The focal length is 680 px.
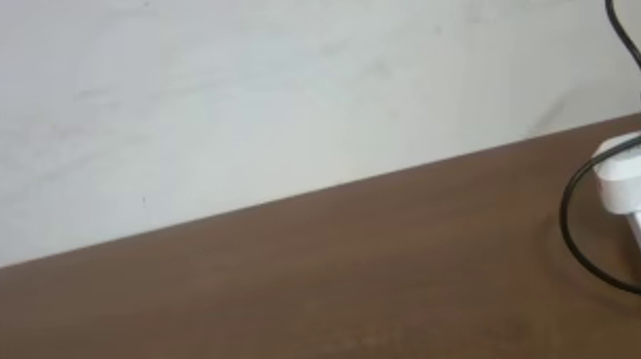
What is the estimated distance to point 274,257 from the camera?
0.568m

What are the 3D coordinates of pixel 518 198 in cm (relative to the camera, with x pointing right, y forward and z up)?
(15.3, 51.2, -1.4)

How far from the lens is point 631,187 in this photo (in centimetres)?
38.5

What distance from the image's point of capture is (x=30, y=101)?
0.675 meters

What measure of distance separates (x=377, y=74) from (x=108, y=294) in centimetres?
30.2

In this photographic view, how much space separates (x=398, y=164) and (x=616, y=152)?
0.264 meters

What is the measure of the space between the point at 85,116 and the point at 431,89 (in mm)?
320

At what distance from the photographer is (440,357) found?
1.239 feet

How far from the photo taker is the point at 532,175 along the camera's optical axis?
1.769 feet

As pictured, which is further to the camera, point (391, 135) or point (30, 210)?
point (30, 210)

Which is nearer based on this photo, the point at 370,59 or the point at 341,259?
the point at 341,259

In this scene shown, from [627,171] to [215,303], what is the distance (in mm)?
315

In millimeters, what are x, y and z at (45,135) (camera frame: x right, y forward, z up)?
(-254, 688, 39)

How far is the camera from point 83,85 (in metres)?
0.657

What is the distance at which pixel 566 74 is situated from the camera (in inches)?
22.48

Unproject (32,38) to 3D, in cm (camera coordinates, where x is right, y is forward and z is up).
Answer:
(-24.7, 64.7, 12.1)

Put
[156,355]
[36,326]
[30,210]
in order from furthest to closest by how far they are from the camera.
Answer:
[30,210], [36,326], [156,355]

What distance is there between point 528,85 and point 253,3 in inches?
9.57

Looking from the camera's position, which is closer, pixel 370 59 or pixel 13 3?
pixel 370 59

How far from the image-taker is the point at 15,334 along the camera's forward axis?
0.608m

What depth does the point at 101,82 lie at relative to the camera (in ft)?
2.142

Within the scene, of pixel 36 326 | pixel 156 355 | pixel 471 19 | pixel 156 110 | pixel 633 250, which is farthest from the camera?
pixel 156 110

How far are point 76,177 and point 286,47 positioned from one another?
253 mm
